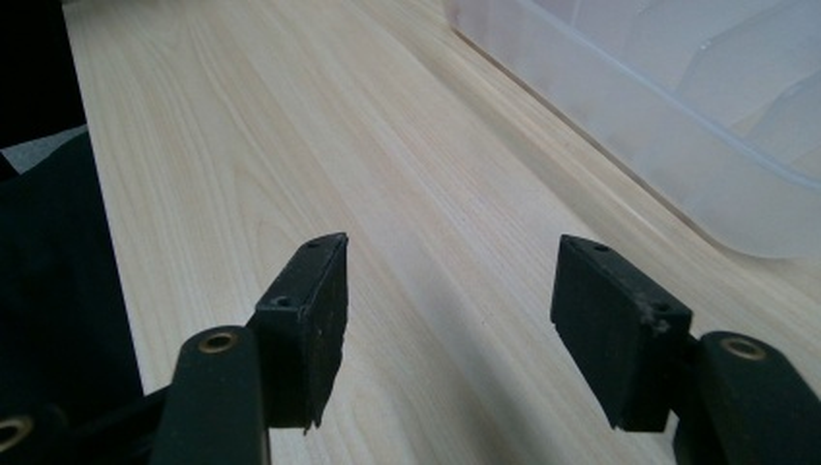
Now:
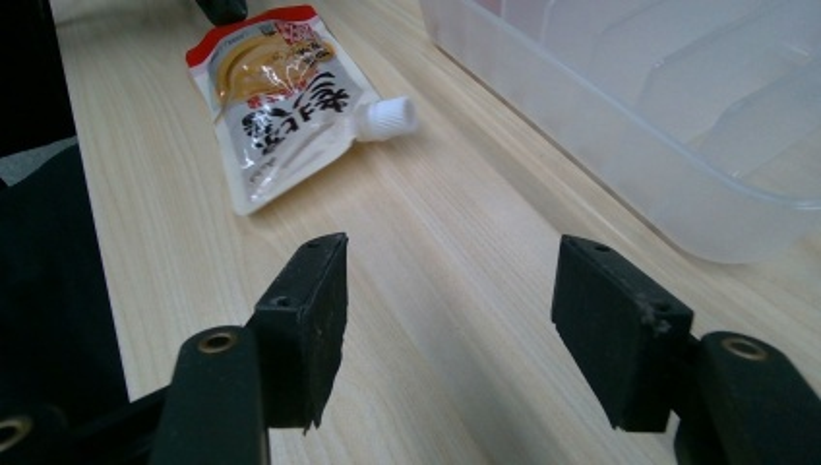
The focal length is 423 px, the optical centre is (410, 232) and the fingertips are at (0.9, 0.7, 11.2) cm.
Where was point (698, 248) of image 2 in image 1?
[736, 242]
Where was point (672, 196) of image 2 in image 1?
[713, 187]
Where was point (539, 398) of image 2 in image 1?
[568, 396]
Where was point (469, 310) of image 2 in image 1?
[494, 304]
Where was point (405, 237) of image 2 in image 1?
[426, 228]
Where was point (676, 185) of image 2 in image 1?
[718, 174]
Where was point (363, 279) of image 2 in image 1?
[382, 272]
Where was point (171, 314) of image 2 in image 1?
[185, 306]
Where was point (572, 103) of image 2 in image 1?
[604, 89]
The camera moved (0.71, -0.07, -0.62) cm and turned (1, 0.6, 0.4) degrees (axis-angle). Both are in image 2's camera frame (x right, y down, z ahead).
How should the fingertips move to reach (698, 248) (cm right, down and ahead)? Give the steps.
Same point in image 1: (736, 242)
Lens distortion: small
Corrected for the turn = (736, 242) rotated by (-1, -0.6, -0.4) degrees = (729, 247)
Shift in x = 729 - 698 = 31 px
Pixels from centre = 729 - 410 = 319 px
Depth = (focal length * move right - pixels from centre * move ahead) / shift = (423 * 0.71 - 319 * (-0.62)) / 31 = (300.33 - (-197.78)) / 31 = 498.11 / 31 = 16.1 cm
Right of the camera = (x - centre x) * depth / focal length = (698 - 410) * 16.1 / 423 = 11.0 cm
Down from the camera = (y - centre y) * depth / focal length = (248 - 232) * 16.1 / 423 = 0.6 cm
Offset = (right, down, depth) - fingertips = (11.0, 0.6, 16.1) - (0.9, 0.7, 11.2) = (10.1, -0.1, 4.9) cm
Is that point where the fingertips would close? no
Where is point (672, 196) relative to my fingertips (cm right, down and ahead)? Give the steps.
Same point in image 1: (713, 187)
Lens distortion: small
Corrected for the turn = (713, 187) rotated by (-1, -0.6, -0.4) degrees = (706, 193)
Shift in x = 706 - 672 = 34 px
Pixels from centre = 706 - 410 = 296 px
Depth = (focal length * move right - pixels from centre * move ahead) / shift = (423 * 0.71 - 296 * (-0.62)) / 34 = (300.33 - (-183.52)) / 34 = 483.85 / 34 = 14.2 cm
Right of the camera = (x - centre x) * depth / focal length = (672 - 410) * 14.2 / 423 = 8.8 cm
Down from the camera = (y - centre y) * depth / focal length = (196 - 232) * 14.2 / 423 = -1.2 cm
Offset = (right, down, depth) - fingertips = (8.8, -1.2, 14.2) - (0.9, 0.7, 11.2) = (7.9, -1.9, 3.0) cm
Is that point where the fingertips would close? no
